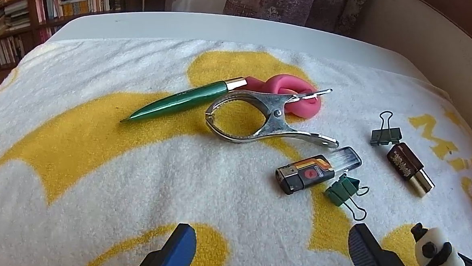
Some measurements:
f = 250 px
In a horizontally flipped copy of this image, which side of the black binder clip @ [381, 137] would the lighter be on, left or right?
right
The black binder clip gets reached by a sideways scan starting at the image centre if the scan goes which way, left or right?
right
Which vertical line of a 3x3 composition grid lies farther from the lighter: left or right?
left
